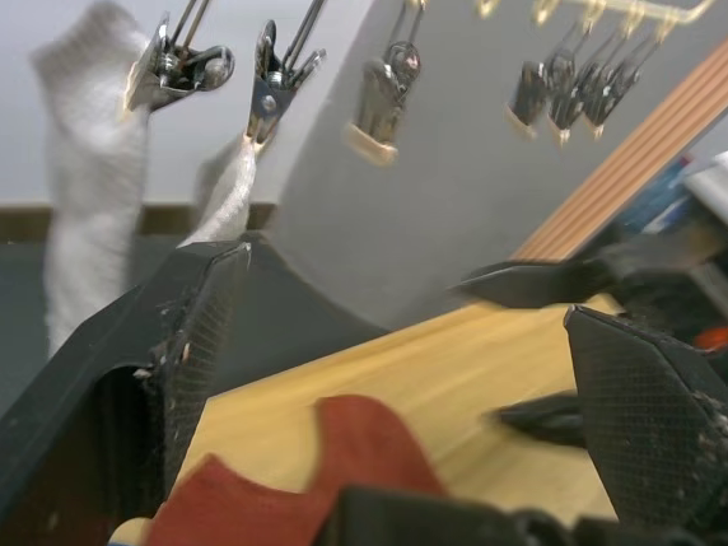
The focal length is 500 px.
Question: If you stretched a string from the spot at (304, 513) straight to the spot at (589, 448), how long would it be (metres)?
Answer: 0.218 m

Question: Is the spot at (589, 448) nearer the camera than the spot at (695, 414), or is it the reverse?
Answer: the spot at (695, 414)

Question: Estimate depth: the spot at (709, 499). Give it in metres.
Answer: 0.065 m

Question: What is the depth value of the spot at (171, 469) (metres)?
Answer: 0.069 m

